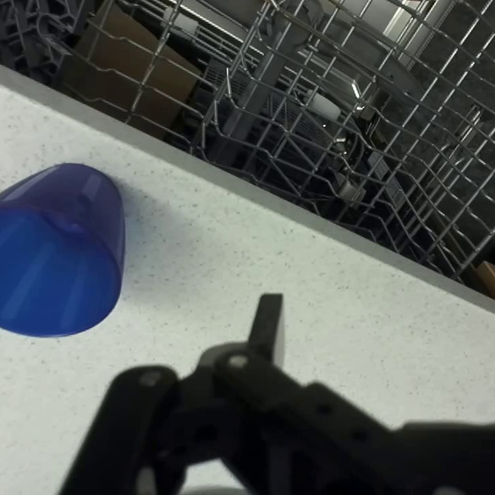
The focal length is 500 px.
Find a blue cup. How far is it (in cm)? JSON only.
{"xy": [33, 249], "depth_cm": 28.8}
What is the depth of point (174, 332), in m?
0.37
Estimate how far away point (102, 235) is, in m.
0.24
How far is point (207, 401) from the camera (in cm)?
11.2
